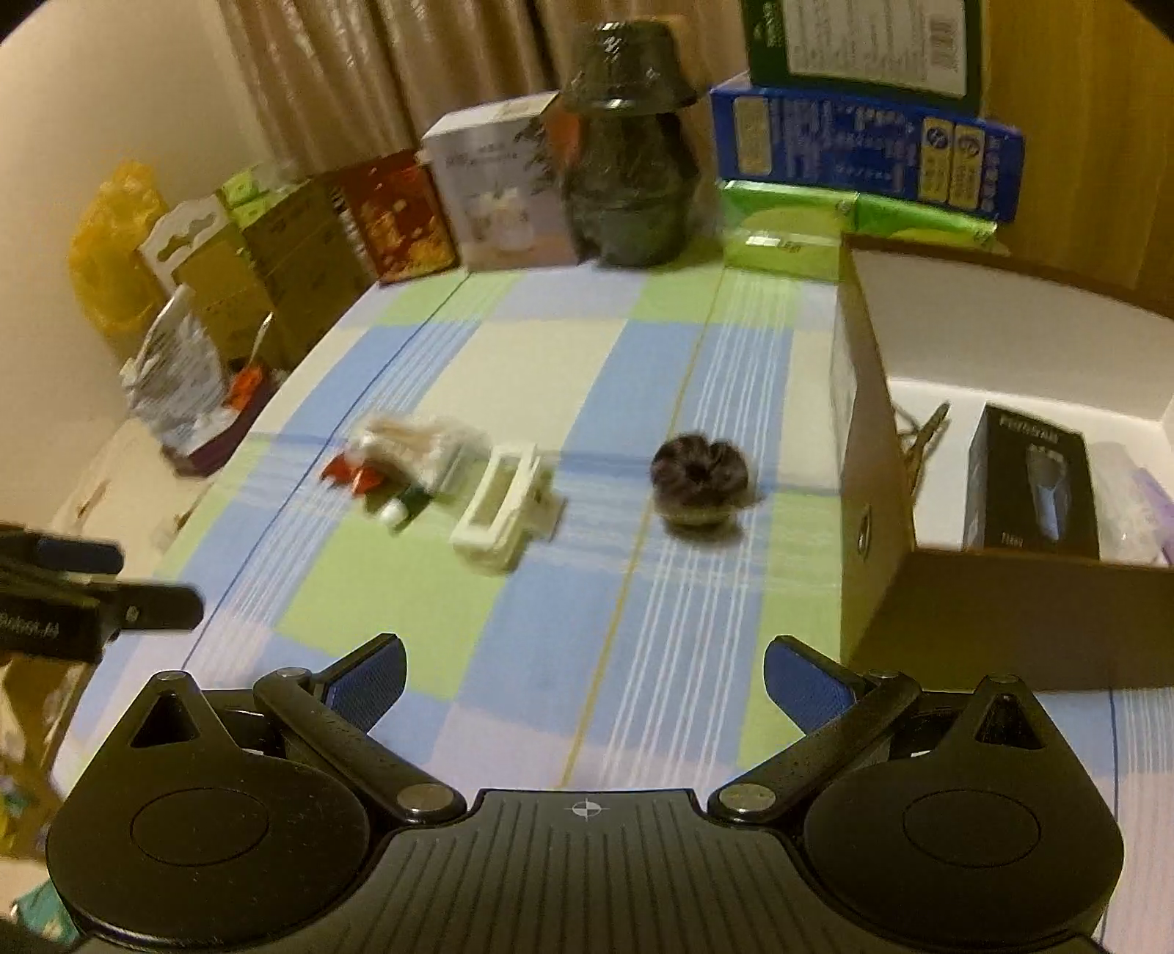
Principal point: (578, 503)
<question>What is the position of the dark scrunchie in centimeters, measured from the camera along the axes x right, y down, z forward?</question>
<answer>(6.3, -2.0, 30.9)</answer>
